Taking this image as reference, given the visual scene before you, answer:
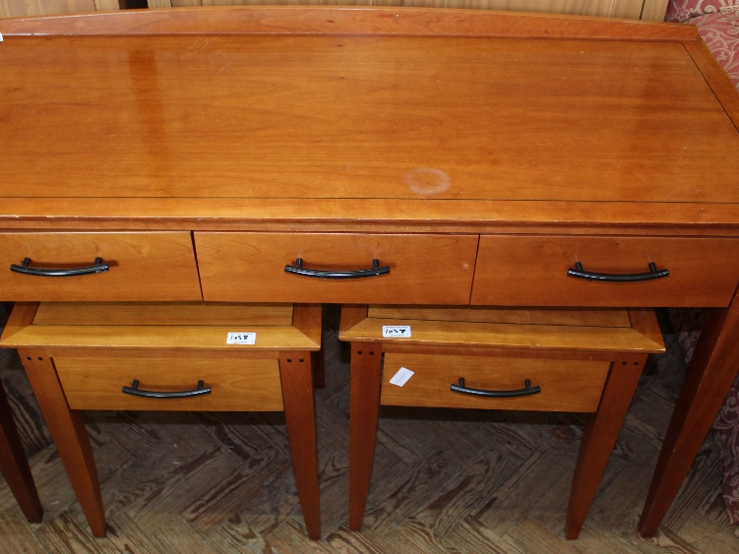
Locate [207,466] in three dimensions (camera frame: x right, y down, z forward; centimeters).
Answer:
(-31, 36, 152)

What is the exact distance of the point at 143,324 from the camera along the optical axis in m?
1.14

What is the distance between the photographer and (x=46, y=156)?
1.05m

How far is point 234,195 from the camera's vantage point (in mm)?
988

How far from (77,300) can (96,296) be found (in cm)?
4

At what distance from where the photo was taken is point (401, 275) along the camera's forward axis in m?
1.04

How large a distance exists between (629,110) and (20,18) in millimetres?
984

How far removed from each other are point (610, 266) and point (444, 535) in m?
0.63

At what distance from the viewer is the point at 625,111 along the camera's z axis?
1166mm

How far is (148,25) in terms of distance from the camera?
1302 millimetres

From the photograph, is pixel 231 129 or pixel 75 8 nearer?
pixel 231 129

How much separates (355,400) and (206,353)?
240mm

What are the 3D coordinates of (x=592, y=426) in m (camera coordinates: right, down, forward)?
(0.35, 0.23, 1.25)

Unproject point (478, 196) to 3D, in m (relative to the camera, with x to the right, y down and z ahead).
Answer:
(0.14, -0.10, 1.00)

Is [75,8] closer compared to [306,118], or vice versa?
[306,118]

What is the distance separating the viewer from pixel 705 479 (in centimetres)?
152

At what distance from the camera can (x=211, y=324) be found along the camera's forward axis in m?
1.14

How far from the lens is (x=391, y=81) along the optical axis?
1.22 m

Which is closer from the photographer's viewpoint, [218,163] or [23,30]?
[218,163]

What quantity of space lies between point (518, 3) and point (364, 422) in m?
0.76

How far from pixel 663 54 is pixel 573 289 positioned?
49 cm
